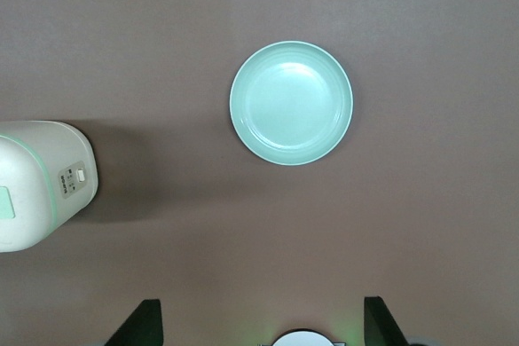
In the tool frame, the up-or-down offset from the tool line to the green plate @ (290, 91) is 13.8 cm up.
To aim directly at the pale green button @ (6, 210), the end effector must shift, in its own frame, down.
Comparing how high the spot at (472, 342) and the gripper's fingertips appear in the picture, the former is lower.
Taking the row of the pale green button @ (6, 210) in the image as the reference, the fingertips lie below it.
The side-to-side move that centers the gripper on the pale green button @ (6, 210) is 35.0 cm left.
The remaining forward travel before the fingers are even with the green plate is 42.5 cm.
